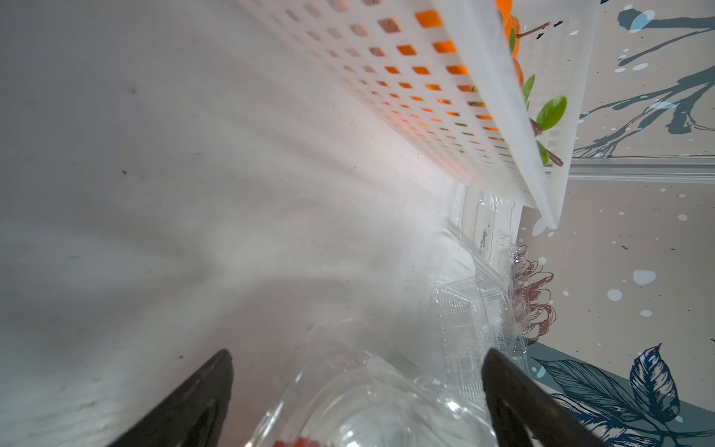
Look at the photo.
- depth of pixel (646, 323)
Answer in m. Roughly is fine. Digits only.
= 0.51
- Need the closer of pixel (159, 45) and pixel (491, 260) to the camera.
= pixel (159, 45)
- Tell me if pixel (472, 199) is nearer to the camera than 0.8m.
= yep
- Give me the depth of pixel (170, 117). Answer in m. Roughly is fine. Digits only.
= 0.10
- Pixel (540, 342) from pixel (491, 260), distance in m? Roughly is fine. Digits only.
= 0.32
- Estimate the distance between the camera and pixel (540, 342). Answer in m. Roughly is fine. Digits only.
= 0.62
